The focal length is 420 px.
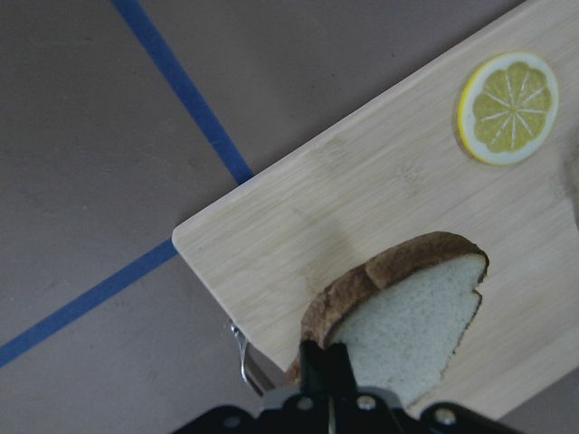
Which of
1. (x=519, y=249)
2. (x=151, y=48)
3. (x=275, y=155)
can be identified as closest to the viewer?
(x=151, y=48)

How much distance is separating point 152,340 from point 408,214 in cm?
16.1

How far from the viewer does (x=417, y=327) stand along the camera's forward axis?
0.152 meters

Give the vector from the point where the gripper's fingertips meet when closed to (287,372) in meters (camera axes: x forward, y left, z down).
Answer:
(0.019, 0.014, 0.008)

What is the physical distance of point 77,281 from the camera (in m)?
0.222

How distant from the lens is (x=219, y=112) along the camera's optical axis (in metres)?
0.211

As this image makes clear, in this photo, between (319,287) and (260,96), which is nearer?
(260,96)

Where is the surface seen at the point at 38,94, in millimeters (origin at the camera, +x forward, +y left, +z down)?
(194, 117, -57)

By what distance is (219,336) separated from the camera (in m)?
0.247

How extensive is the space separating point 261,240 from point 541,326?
0.650ft

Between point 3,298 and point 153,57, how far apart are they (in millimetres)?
146

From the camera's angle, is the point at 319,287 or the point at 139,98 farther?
the point at 319,287

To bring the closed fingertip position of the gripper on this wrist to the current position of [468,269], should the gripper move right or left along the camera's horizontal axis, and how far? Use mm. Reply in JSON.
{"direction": "right", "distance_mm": 50}

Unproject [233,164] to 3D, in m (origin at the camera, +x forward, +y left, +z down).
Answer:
(0.220, 0.030, -0.028)

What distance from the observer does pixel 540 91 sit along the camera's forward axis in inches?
8.76

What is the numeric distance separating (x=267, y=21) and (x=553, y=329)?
263mm

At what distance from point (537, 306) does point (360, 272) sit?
0.185 m

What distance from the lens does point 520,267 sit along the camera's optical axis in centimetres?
25.8

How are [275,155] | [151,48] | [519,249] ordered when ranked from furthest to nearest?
[519,249]
[275,155]
[151,48]

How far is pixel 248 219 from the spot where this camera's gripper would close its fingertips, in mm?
86

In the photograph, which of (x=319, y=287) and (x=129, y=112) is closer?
(x=129, y=112)

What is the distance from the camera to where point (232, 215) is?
21.3 centimetres

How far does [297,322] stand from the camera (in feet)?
0.777

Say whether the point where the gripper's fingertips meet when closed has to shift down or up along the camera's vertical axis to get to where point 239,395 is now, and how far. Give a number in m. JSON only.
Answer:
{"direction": "down", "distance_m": 0.054}

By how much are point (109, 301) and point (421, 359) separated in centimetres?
16.4

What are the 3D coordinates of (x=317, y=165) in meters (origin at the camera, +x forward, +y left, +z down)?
(0.214, -0.013, -0.026)

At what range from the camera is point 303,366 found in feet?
0.460
